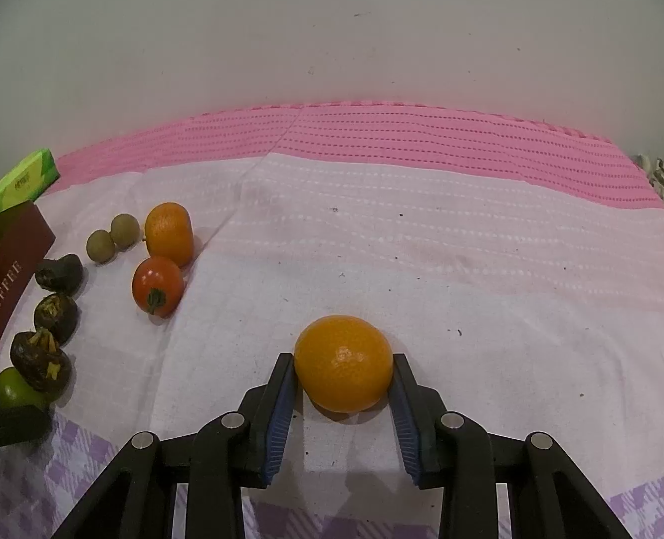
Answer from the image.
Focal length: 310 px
depth of the spot at pixel (349, 536)
A rough figure will do. about 8 cm
what depth is the spot at pixel (444, 302) at
A rough figure will do. about 15 cm
For my depth test, please say which of the spot at pixel (533, 253) and the spot at pixel (262, 428) is the farther object. the spot at pixel (533, 253)
What's the depth to the spot at pixel (276, 31)? A rough figure will do. about 29 cm
Camera-to-spot at pixel (502, 116) range? A rough figure will do. about 31 cm
Estimate the camera's range to the spot at pixel (108, 88). A rough figure will do. about 33 cm
